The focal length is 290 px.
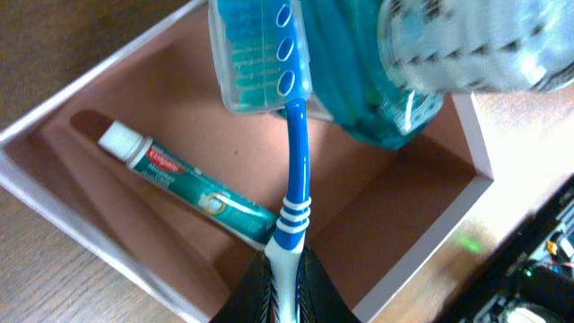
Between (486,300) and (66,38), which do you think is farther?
(486,300)

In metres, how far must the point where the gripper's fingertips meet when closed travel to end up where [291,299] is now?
0.010

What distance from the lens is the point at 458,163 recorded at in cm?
21.8

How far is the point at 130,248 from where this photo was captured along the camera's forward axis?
0.125 m

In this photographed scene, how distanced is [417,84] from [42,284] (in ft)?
0.778

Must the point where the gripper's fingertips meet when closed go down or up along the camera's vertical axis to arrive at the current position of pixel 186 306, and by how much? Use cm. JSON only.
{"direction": "down", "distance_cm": 3.1}

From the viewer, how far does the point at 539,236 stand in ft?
1.343

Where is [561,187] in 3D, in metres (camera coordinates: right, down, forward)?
(0.423, 0.038, 0.444)

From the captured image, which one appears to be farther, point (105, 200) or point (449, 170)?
point (449, 170)

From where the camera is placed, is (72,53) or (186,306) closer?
(186,306)

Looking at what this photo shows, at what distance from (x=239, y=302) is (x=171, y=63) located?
0.165 metres

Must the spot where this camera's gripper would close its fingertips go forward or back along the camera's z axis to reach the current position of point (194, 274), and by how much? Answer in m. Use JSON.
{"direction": "forward", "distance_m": 0.077}

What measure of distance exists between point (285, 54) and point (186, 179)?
0.127 metres

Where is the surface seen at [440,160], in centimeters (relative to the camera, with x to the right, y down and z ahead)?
(12.2, -0.2, 23.1)

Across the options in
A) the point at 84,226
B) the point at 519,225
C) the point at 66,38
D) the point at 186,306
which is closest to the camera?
the point at 84,226

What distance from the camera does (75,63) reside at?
164 millimetres

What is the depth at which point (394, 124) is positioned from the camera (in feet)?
0.324

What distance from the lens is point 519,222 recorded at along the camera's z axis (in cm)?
41.6

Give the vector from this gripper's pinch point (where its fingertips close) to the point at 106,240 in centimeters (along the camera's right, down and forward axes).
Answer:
(-7.0, -0.3, 1.8)

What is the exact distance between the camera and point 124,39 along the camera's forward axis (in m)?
0.171

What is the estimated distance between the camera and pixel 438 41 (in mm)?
61

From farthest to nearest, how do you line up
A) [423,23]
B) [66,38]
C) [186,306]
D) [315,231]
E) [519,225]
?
[519,225]
[315,231]
[66,38]
[186,306]
[423,23]

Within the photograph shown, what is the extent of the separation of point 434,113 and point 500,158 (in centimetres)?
33.4

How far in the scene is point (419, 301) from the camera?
0.355 metres

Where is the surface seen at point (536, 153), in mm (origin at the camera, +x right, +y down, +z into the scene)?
(339, -12, 392)

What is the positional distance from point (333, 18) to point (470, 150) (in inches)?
6.43

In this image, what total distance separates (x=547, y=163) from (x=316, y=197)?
1.249ft
